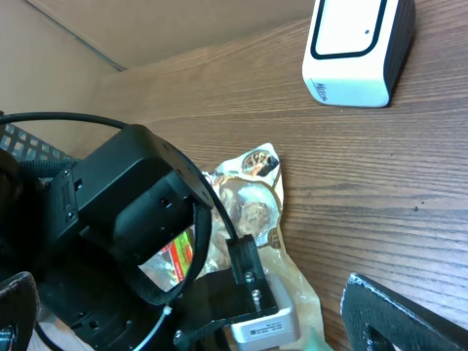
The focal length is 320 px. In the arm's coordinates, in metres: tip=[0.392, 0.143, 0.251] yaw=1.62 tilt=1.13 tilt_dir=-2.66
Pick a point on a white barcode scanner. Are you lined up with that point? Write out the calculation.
White barcode scanner: pixel (361, 33)
Spot straight below the gripper: (396, 335)
Offset right in the picture ≈ 0.062 m (measured in the arm's xy plane; from this camera angle, the point appears left of the landing spot)
Offset up in the picture ≈ 0.264 m
Picture right, in the arm's axes = (cos(yaw), sin(yaw)) = (cos(1.62), sin(1.62)) = (-0.049, 0.999)
Picture up, in the arm's axes = (-sin(yaw), cos(yaw)) = (-0.999, -0.049)
Move = offset right * picture right + offset up * picture up = 0.062 * (-0.049, 0.999) + 0.264 * (-0.999, -0.049) = (-0.267, 0.049) m
Target = tip + move = (0.392, 0.143) + (-0.267, 0.049) = (0.125, 0.192) m
Length of the move = sqrt((-0.267)^2 + 0.049^2) = 0.271 m
Lined up (within 0.02 m)? 0.271 >= 0.02, so no
